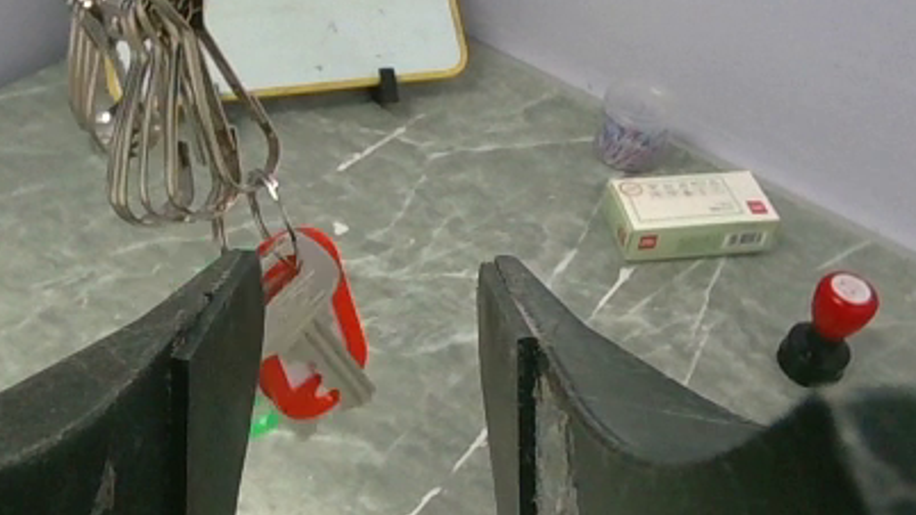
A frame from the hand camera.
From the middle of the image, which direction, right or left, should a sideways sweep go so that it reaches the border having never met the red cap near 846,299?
Left.
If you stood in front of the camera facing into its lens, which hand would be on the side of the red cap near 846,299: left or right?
Left.
